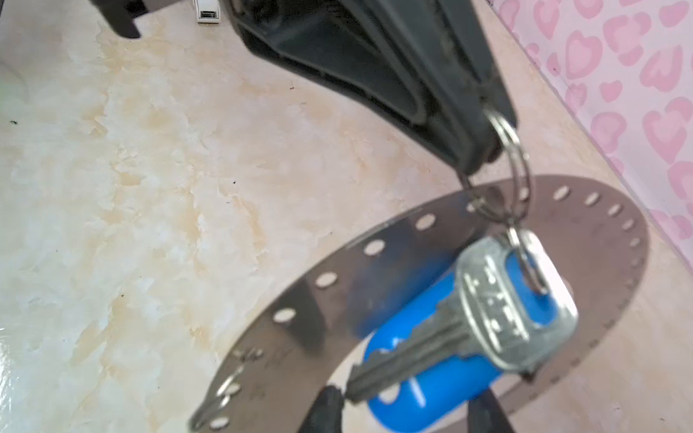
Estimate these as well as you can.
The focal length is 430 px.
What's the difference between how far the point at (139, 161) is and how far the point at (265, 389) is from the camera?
12.3 in.
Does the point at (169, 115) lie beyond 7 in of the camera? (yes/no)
Yes.
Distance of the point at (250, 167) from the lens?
17.4 in.
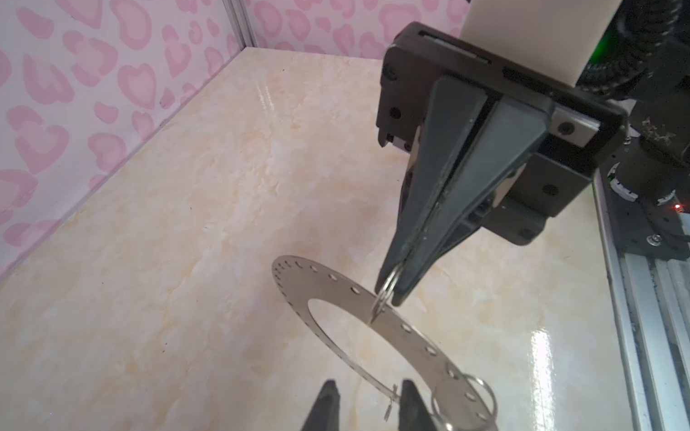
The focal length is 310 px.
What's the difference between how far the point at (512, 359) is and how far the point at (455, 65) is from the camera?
6.5 in.
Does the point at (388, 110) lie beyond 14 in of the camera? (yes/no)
No.
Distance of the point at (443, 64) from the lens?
4.7 in.
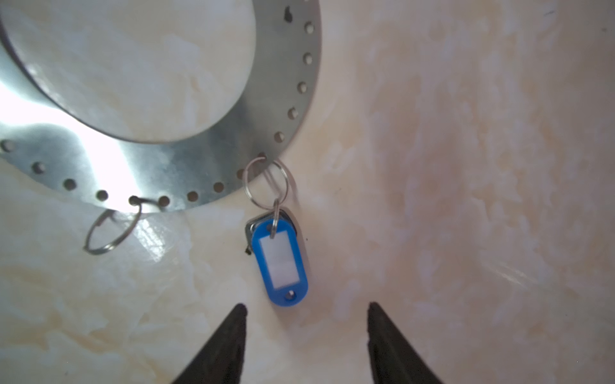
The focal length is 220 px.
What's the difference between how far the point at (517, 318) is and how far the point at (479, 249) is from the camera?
1.1 in.
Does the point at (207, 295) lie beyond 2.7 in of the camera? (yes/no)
Yes.
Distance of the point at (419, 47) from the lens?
4.3 in.
